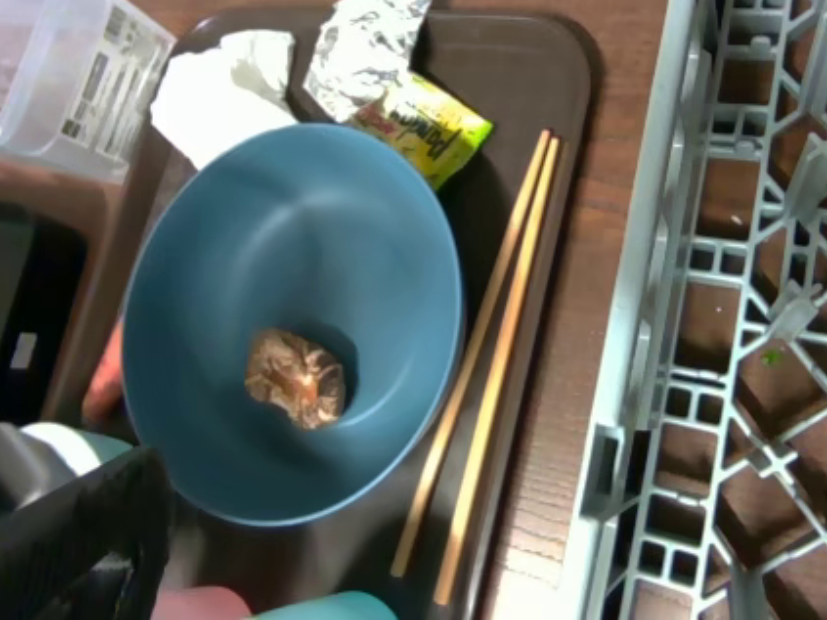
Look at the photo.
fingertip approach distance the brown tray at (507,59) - 12.0 in
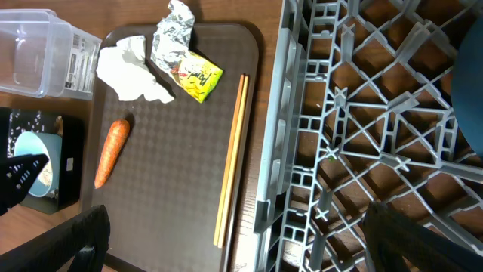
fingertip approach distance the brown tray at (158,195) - 9.4 in
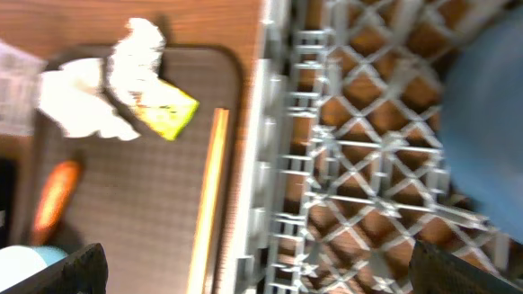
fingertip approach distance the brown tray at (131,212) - 9.2 in
